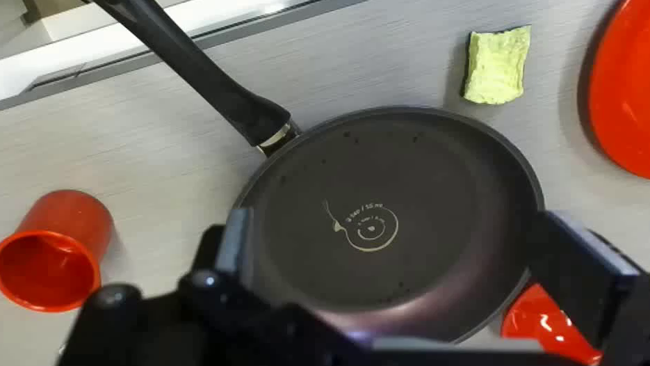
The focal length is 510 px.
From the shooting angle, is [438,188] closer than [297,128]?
No

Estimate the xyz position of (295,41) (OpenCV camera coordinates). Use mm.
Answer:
(-26, -124, 443)

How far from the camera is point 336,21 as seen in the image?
1.435ft

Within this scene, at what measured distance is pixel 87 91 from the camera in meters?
0.445

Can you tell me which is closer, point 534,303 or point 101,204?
point 101,204

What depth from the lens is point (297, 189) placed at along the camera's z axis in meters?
0.511

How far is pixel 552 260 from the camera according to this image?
0.151m

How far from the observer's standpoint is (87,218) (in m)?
0.467

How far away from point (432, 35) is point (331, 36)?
0.291ft

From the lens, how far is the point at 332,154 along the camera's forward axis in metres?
0.496

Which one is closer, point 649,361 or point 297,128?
point 649,361

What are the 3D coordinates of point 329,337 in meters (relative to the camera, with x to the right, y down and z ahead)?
(0.001, 0.028, 0.093)

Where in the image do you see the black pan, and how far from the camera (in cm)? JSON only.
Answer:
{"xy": [382, 211], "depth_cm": 53.7}

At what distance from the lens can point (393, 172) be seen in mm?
516

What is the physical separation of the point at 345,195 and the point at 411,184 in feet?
0.223

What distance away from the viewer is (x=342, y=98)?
0.473 metres

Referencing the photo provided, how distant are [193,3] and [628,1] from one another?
0.666m

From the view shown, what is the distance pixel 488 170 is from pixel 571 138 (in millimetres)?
88
